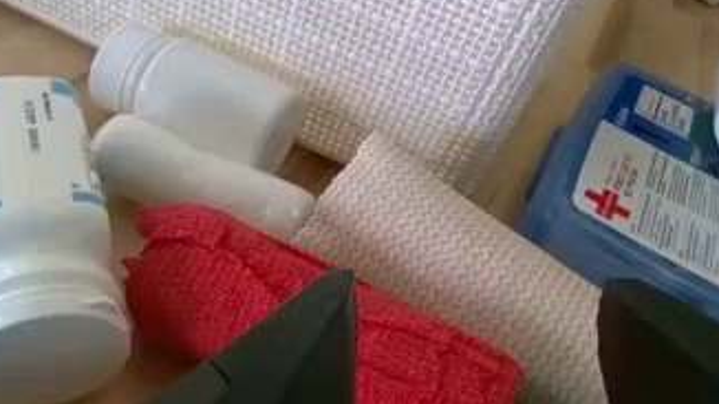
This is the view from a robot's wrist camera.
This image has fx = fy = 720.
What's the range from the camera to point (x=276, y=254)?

~21.5 centimetres.

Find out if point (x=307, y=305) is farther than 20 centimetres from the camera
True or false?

False.

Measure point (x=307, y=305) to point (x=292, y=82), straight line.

~21.8 centimetres.

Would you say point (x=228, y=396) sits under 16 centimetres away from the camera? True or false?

True.

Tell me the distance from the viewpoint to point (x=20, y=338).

~17.3 centimetres.

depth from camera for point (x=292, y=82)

~30.2 centimetres.

